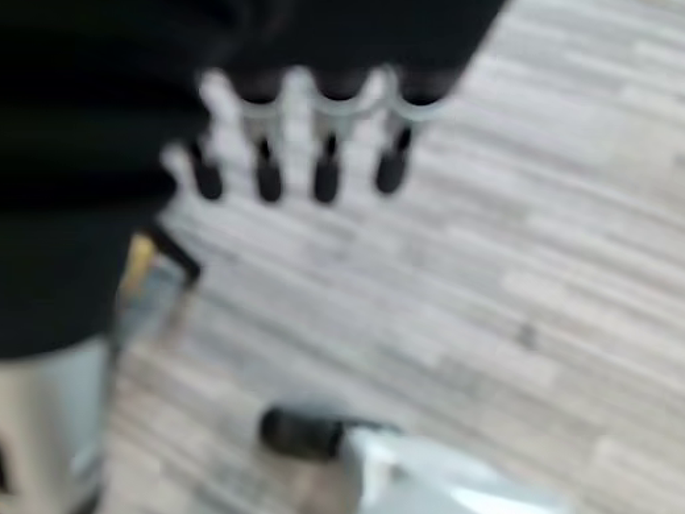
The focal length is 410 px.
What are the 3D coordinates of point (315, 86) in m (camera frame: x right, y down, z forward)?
(-0.009, -0.054, 0.133)

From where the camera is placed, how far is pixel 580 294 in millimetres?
636

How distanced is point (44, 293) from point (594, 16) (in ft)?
3.489

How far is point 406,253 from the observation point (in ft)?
2.211

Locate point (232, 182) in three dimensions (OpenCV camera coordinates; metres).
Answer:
(-0.200, -0.135, 0.743)

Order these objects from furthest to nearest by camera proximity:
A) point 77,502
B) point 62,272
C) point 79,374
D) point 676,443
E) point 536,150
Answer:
1. point 536,150
2. point 676,443
3. point 77,502
4. point 79,374
5. point 62,272

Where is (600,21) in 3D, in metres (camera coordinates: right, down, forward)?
(0.493, -0.452, 0.856)

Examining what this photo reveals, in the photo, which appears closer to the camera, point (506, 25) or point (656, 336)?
point (656, 336)

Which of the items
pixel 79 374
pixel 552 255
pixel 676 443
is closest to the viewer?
pixel 79 374

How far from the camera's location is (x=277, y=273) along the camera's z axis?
66.8 centimetres

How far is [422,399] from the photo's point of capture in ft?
1.907

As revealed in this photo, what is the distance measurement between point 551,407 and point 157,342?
22.49 inches

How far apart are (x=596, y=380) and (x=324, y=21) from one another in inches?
25.46

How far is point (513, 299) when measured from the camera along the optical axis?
0.637m

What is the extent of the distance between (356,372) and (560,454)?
27.4 cm

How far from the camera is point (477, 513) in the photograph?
226 mm

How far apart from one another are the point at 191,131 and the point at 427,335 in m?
0.583

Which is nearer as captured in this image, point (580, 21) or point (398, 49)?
point (398, 49)

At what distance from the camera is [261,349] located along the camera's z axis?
61.7cm

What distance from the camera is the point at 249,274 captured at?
668 millimetres

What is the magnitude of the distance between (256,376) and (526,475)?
376mm

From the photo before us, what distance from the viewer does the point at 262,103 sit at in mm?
136

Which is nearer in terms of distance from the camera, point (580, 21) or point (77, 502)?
point (77, 502)
